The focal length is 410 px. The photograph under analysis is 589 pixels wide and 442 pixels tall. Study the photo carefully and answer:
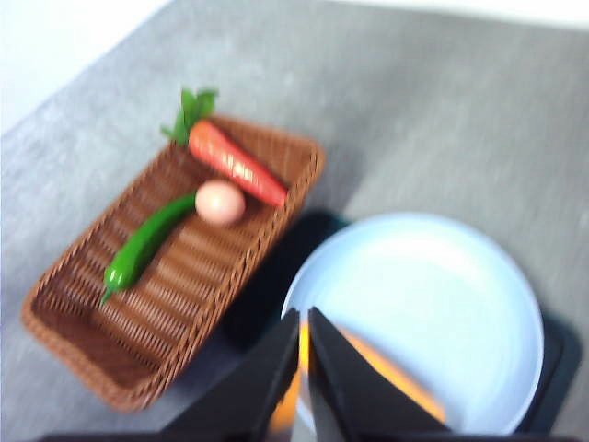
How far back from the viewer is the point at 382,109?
20.71 inches

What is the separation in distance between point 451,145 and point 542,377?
0.252 metres

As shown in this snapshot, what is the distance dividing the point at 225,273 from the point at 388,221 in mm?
170

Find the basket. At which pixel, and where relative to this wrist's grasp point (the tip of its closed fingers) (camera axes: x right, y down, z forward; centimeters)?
(139, 332), offset (-15.8, 8.0, 27.9)

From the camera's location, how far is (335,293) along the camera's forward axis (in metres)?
0.382

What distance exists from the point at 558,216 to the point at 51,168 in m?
0.670

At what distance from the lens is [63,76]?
0.784m

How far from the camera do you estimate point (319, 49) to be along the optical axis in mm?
641

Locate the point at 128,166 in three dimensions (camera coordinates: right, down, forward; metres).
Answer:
(-0.246, -0.076, 0.590)

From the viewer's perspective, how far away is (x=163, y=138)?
60.9 cm

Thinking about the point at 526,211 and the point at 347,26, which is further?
the point at 347,26

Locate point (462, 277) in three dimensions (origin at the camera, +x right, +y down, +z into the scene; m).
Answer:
(0.137, 0.050, 0.356)

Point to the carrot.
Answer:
(237, 165)

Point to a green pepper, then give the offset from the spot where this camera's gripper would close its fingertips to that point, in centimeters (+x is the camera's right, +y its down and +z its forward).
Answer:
(143,243), offset (-16.5, -0.5, 30.5)

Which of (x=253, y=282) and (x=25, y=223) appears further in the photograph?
(x=25, y=223)

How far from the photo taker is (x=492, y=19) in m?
0.572

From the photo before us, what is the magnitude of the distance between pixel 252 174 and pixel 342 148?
4.81 inches

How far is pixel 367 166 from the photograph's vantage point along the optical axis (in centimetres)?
47.6

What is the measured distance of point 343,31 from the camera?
2.139ft

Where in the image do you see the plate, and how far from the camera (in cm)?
(433, 295), 35.8 cm

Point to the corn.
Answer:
(391,373)

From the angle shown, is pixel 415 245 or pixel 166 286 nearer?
pixel 415 245
